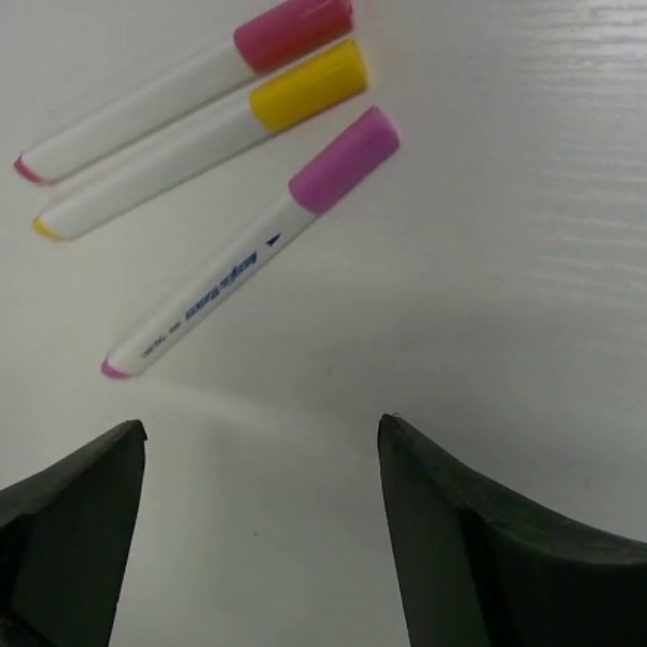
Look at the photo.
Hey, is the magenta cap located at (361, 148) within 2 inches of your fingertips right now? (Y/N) N
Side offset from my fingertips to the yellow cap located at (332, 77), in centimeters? 1.8 centimeters right
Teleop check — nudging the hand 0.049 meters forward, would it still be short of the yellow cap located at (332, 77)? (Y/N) Y
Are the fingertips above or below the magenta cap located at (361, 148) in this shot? below
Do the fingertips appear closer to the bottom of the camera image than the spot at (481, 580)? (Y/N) N
